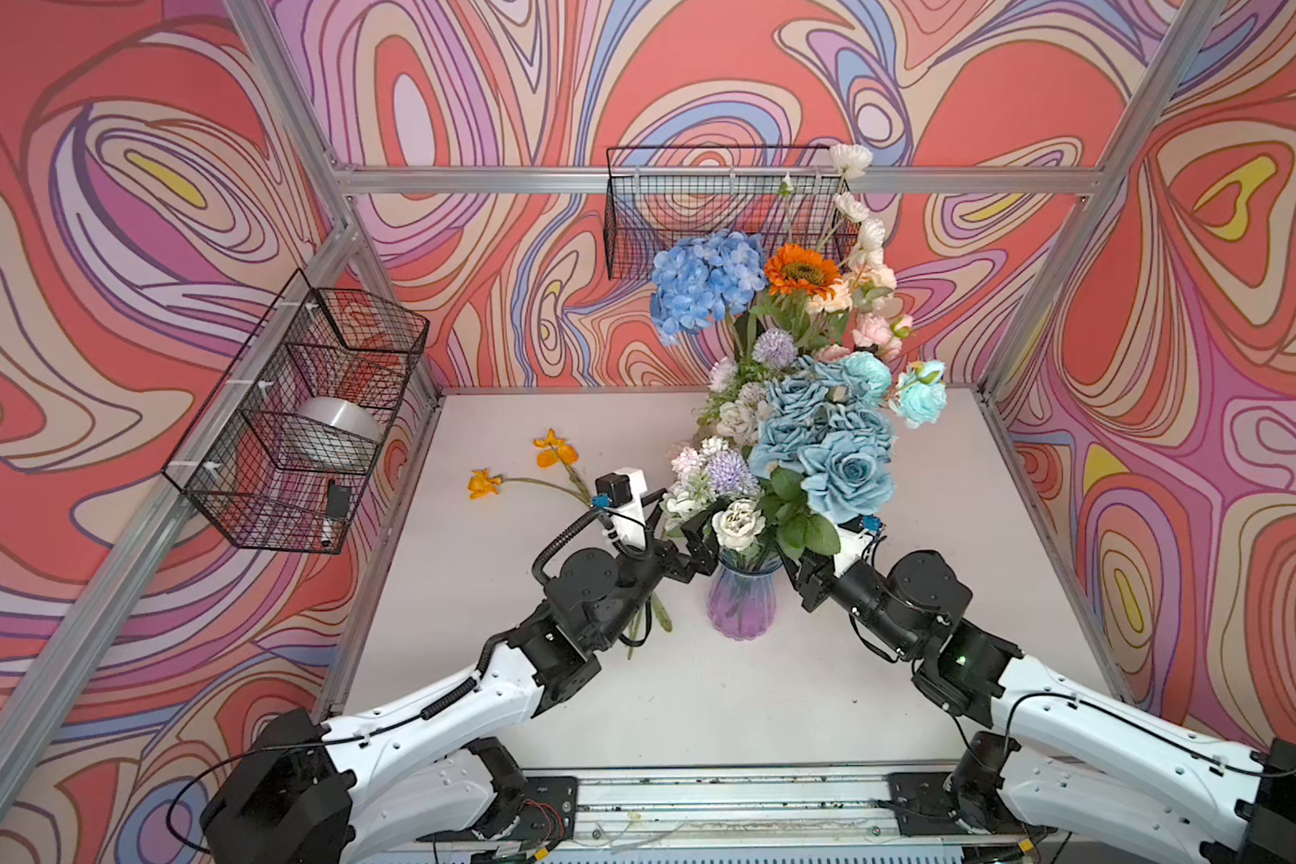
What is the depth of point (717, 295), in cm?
72.9
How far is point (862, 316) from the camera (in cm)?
83.3
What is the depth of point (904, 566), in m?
0.570
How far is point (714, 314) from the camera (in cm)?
72.5
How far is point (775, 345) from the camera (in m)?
0.817
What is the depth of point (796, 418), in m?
0.627
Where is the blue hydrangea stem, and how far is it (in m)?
(693, 285), 0.726 m
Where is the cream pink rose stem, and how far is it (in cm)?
(873, 287), 85.5 cm
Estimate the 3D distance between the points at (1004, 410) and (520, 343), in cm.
103.4
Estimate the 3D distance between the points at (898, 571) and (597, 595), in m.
0.290
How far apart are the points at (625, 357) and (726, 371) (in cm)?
41.0
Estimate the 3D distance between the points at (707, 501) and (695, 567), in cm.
8.7
